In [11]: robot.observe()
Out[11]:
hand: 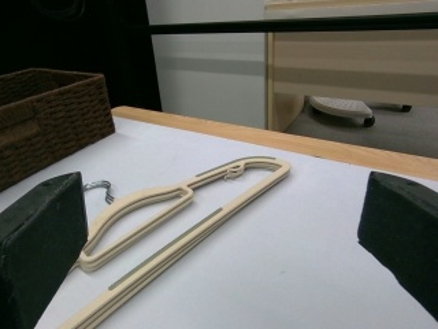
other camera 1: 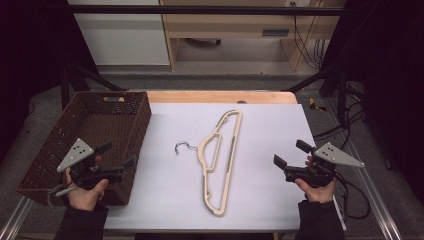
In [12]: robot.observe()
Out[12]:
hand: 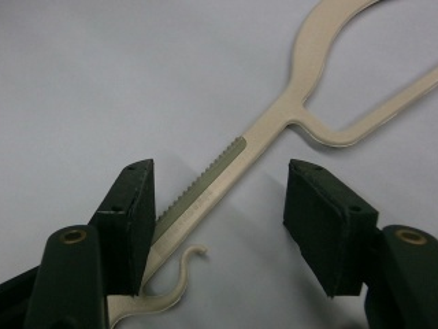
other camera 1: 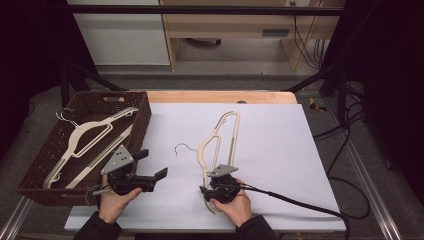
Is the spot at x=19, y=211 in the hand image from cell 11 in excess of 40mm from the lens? yes
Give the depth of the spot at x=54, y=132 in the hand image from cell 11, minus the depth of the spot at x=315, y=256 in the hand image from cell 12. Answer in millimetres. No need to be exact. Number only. 408
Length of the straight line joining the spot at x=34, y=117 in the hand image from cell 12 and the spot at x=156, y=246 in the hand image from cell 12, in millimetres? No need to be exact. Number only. 86
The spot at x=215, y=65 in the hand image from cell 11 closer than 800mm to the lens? no
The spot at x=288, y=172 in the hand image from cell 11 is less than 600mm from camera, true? yes
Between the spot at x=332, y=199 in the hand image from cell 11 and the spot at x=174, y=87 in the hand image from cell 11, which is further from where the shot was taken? spot at x=174, y=87 in the hand image from cell 11
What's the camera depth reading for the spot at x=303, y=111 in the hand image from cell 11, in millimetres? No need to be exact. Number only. 2088
